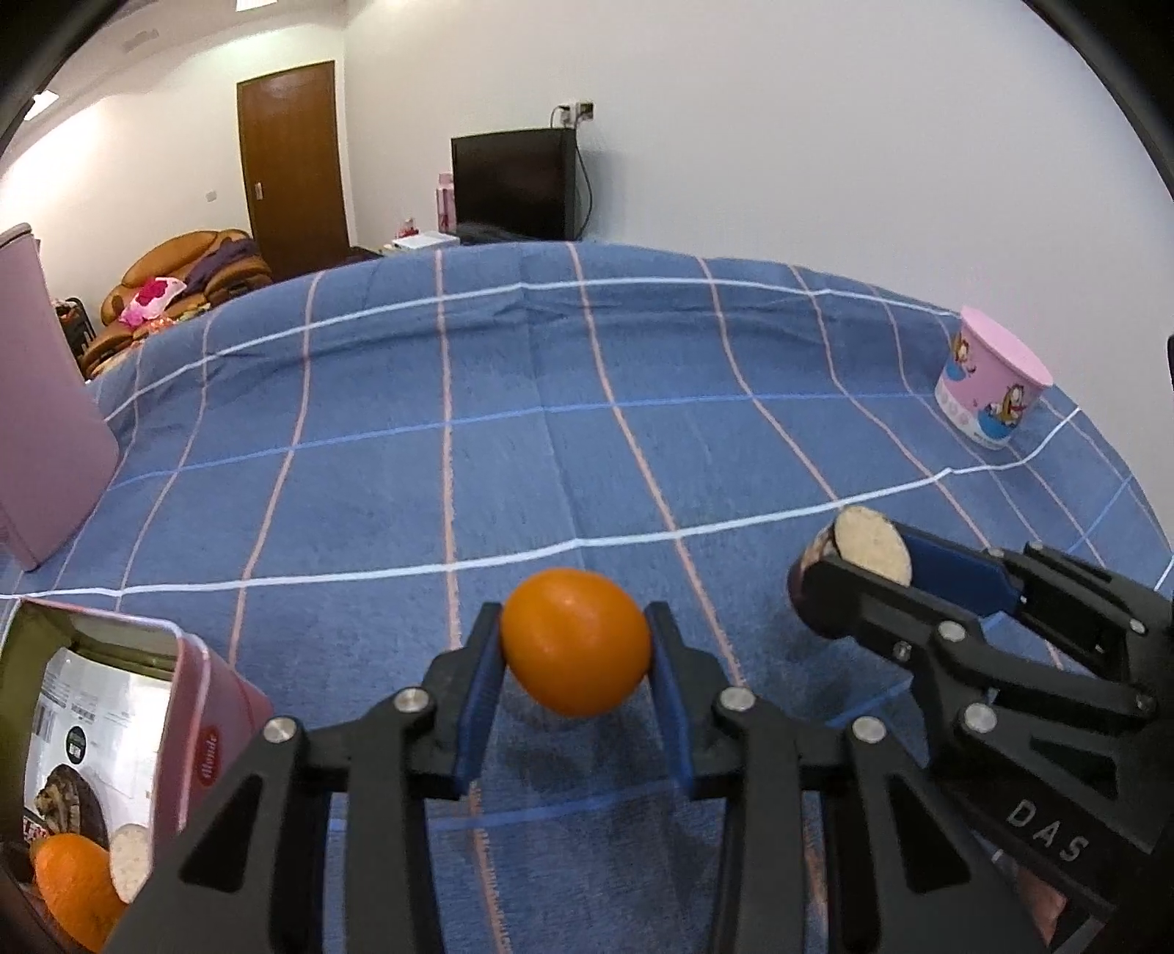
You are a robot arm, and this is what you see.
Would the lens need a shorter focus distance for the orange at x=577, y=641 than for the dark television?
yes

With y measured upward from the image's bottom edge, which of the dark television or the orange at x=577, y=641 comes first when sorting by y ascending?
the orange

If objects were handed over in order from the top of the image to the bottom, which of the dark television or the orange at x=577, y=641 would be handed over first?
the dark television

